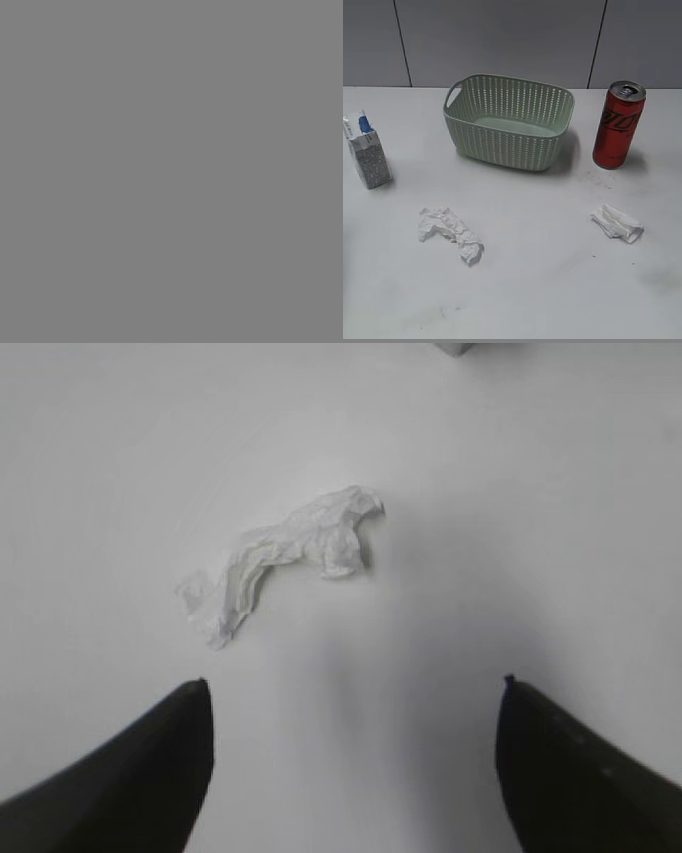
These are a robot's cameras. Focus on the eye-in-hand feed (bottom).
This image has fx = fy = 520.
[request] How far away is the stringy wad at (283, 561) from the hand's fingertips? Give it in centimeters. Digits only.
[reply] 13.9
